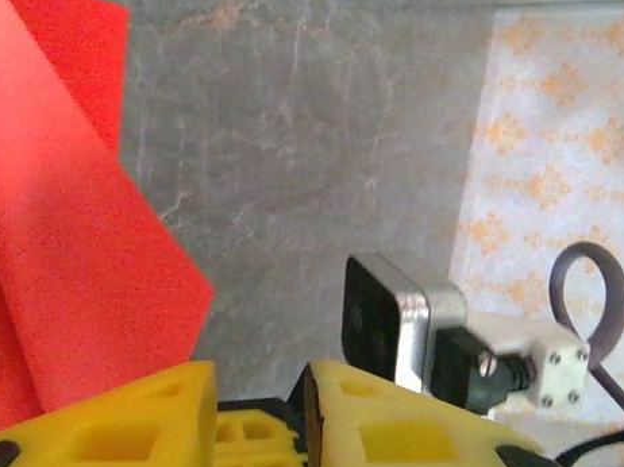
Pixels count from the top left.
(1) does the gripper need to shift left to line up with the creased red sheet at 11,284
Solution: yes
(2) Is the creased red sheet at 11,284 still farther away than 6 cm along the line the tool tip is pointing?
Solution: no
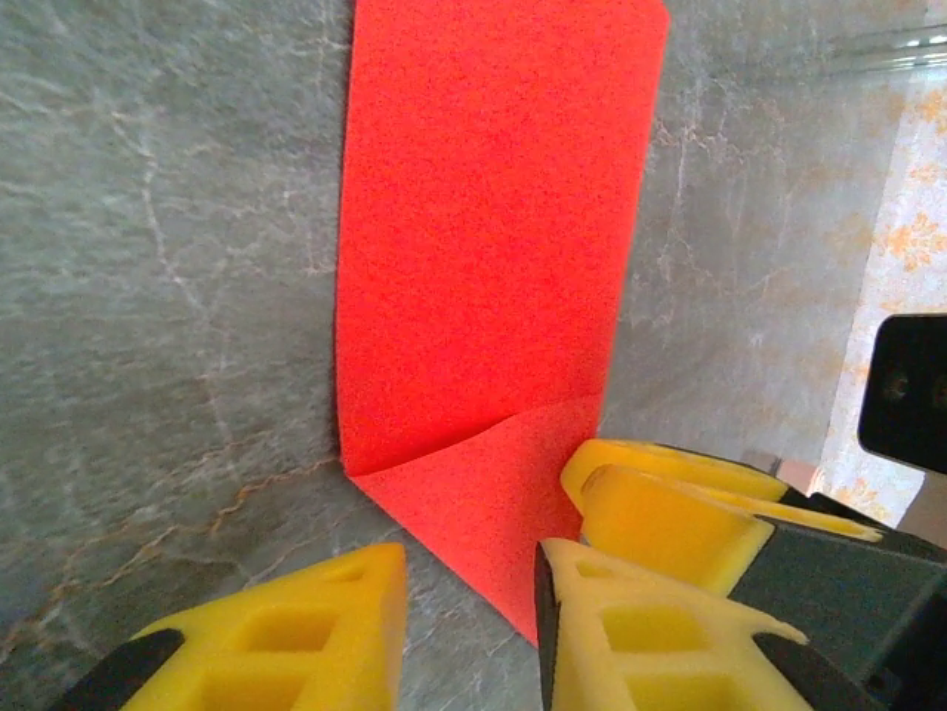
(3) Is the red paper at 500,114 still farther away than 10 cm along the line the tool tip is pointing?
Solution: no
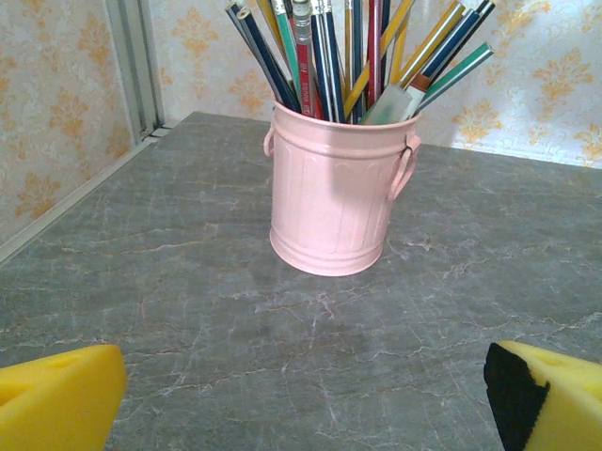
(4) Is the pink cup at 341,174 still farther away than 20 cm along the line the tool tip is pointing?
Solution: no
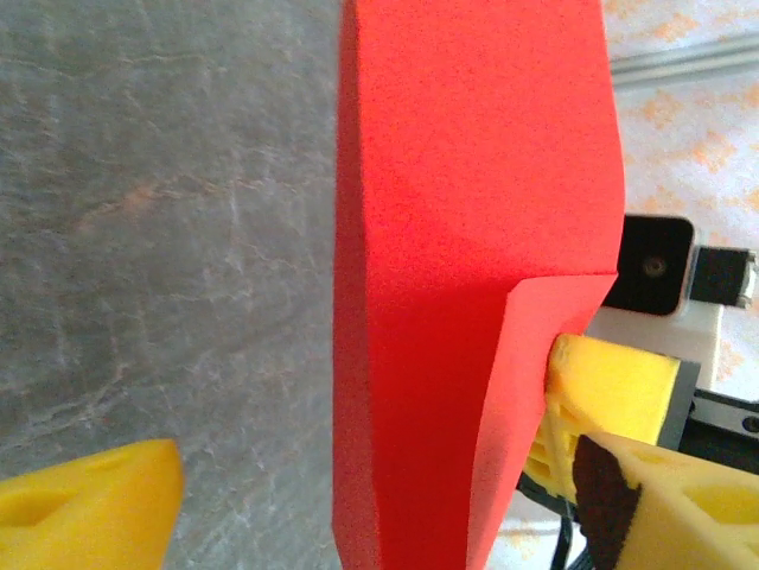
(5) Is the red paper at 480,157 still farther away than 2 cm along the line the tool tip is pointing?
Solution: yes
